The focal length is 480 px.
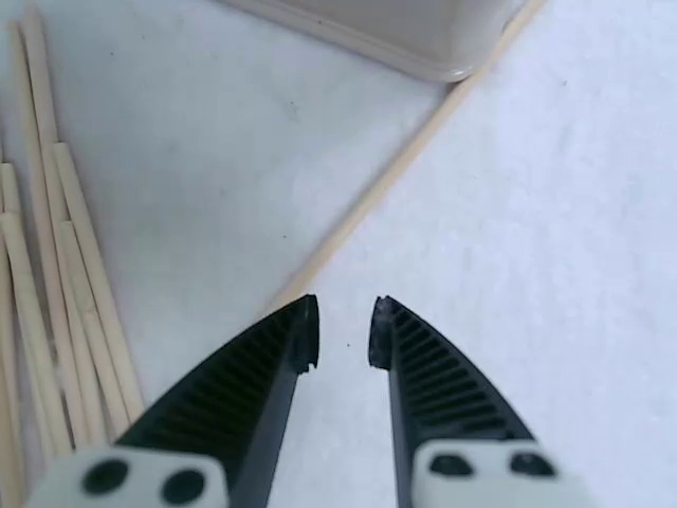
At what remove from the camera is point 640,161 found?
0.170 meters

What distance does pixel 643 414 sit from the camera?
0.551 feet

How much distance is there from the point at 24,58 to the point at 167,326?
4.24 inches

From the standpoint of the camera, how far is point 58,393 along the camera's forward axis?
0.166m

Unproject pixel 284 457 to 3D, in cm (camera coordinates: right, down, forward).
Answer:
(-2.2, 7.0, 16.6)

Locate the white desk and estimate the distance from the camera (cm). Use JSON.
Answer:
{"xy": [549, 212], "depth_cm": 16.9}

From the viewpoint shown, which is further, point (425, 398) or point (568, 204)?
point (568, 204)

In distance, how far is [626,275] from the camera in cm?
16.9

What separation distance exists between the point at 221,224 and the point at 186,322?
36mm

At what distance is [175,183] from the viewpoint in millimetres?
168

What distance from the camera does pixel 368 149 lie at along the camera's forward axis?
0.169 metres

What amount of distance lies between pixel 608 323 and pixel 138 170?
17.4 cm

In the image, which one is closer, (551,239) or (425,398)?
(425,398)

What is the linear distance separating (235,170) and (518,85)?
0.105 metres

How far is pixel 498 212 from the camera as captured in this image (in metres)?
0.169

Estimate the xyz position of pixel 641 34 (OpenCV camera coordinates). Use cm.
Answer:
(10.6, -7.9, 17.2)

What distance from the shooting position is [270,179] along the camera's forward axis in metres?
0.168
